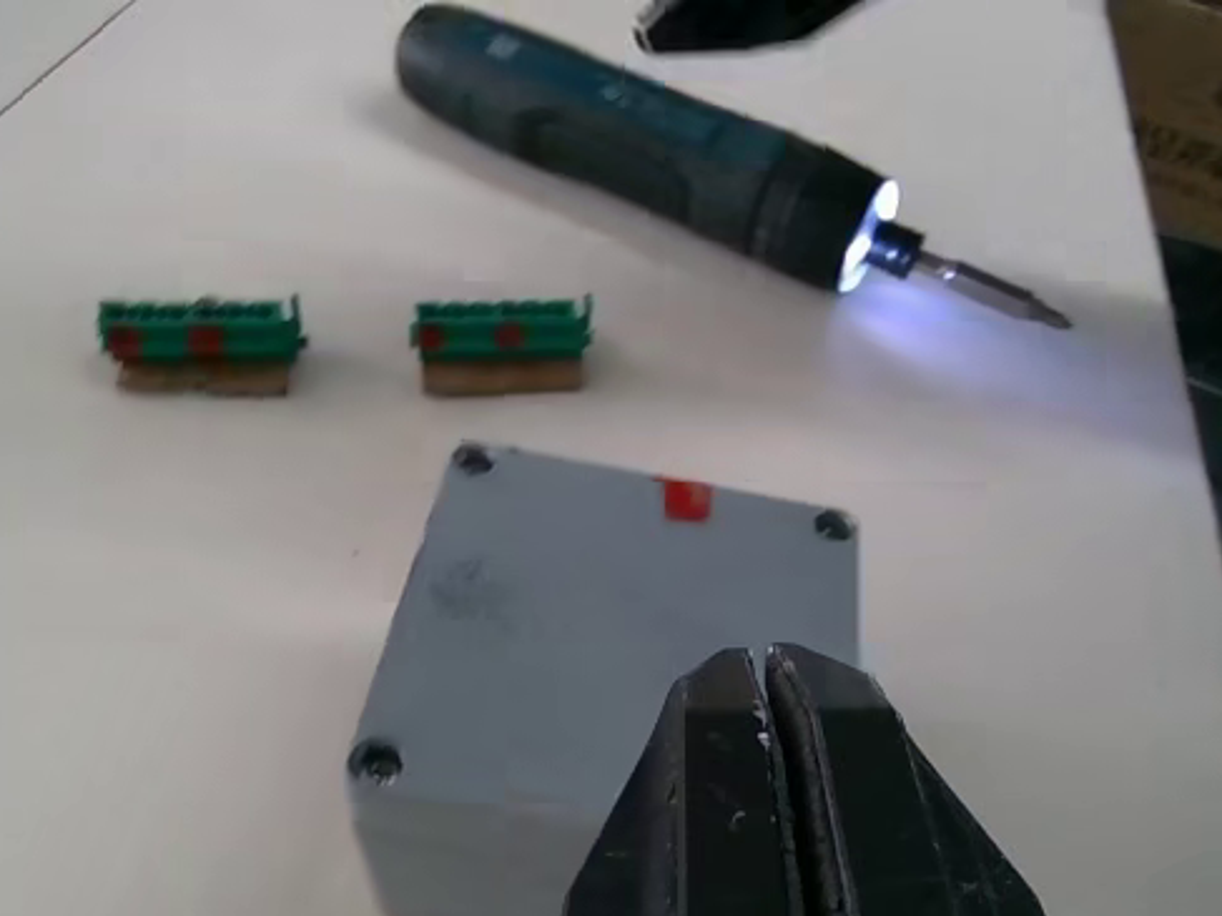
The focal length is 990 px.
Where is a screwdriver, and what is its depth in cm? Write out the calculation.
Position in the image: (779, 199)
Opposite edges: (711, 236), (759, 123)
Size in the image = sqrt((759 - 711)^2 + (236 - 123)^2) = 123 px
Actual size ≈ 3.6 cm
Depth = focal length * actual size / size in the image = 990 * 3.6 / 123 = 29.0 cm
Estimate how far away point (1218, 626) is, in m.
0.263
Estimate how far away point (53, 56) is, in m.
0.337
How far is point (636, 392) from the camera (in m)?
0.281
